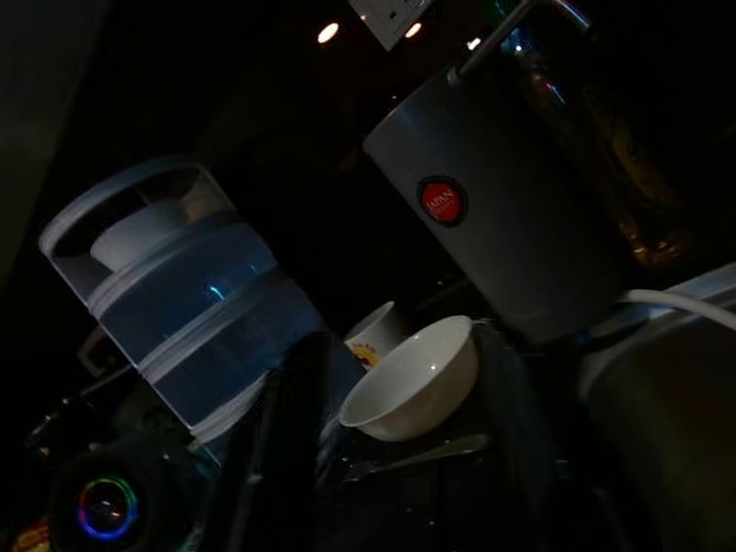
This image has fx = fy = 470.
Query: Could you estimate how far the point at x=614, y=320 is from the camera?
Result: about 41 centimetres
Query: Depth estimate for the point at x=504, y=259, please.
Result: about 40 centimetres
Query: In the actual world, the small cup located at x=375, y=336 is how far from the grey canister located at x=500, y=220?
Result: about 26 centimetres
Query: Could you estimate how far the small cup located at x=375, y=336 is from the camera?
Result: about 59 centimetres
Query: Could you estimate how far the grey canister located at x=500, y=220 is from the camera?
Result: about 39 centimetres
